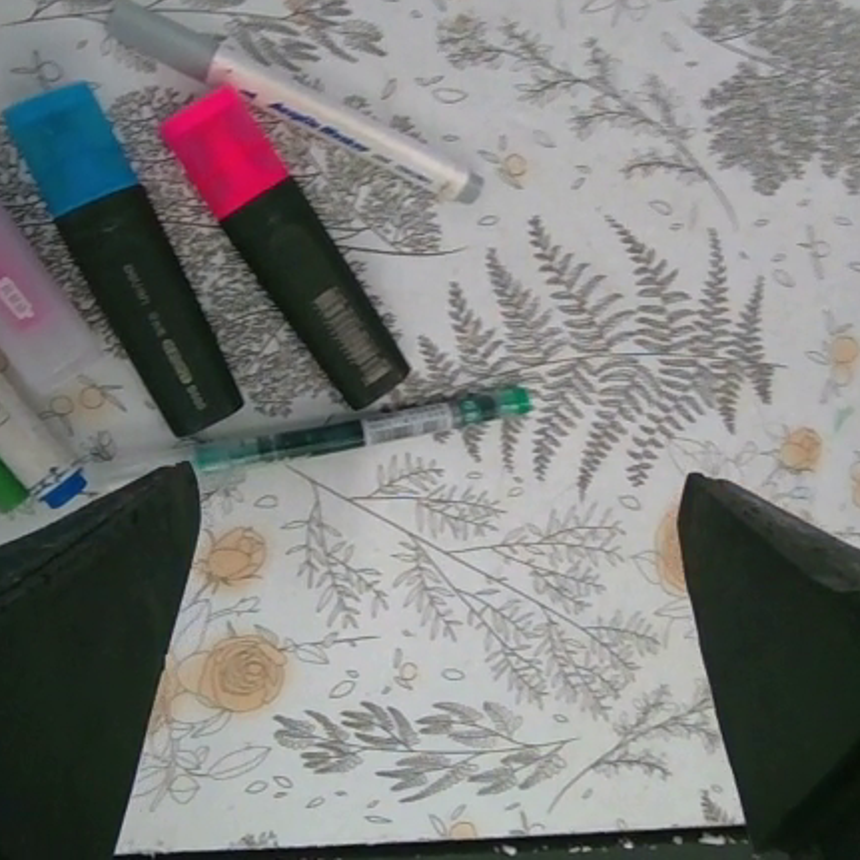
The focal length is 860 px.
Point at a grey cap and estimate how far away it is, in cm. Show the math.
Position in the image: (136, 26)
Edges: (109, 18), (211, 59)
Apparent size = sqrt((211 - 109)^2 + (59 - 18)^2) = 110 px
Physical size ≈ 3.1 cm
Depth = focal length * physical size / apparent size = 860 * 3.1 / 110 = 24.2 cm
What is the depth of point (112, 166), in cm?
24.5
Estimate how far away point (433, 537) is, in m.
0.299
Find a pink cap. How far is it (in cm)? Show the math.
Position in the image: (212, 132)
Edges: (193, 104), (252, 196)
Apparent size = sqrt((252 - 193)^2 + (196 - 104)^2) = 109 px
Physical size ≈ 3.1 cm
Depth = focal length * physical size / apparent size = 860 * 3.1 / 109 = 24.5 cm
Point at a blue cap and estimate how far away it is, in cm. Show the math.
Position in the image: (60, 126)
Edges: (43, 94), (95, 198)
Apparent size = sqrt((95 - 43)^2 + (198 - 94)^2) = 116 px
Physical size ≈ 3.1 cm
Depth = focal length * physical size / apparent size = 860 * 3.1 / 116 = 23.0 cm
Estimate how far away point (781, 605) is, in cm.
10.5
